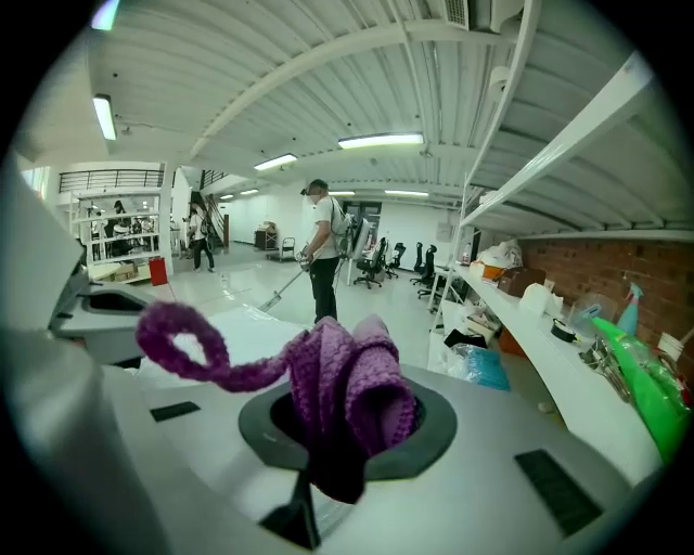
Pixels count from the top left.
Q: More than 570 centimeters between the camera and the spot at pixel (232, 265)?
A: No
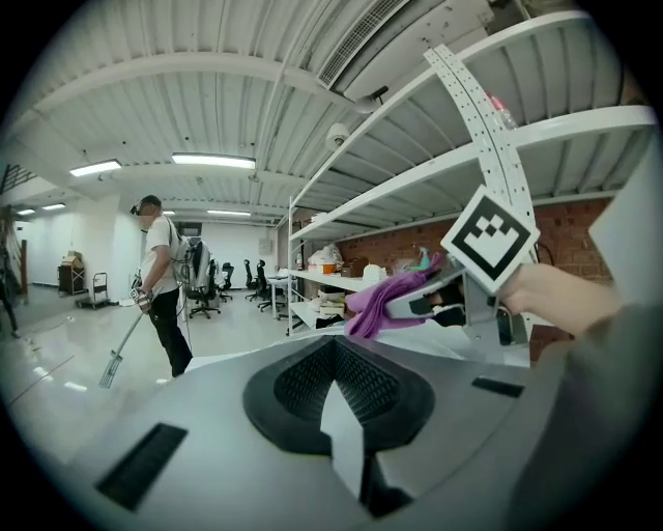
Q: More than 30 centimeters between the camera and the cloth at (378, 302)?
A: No
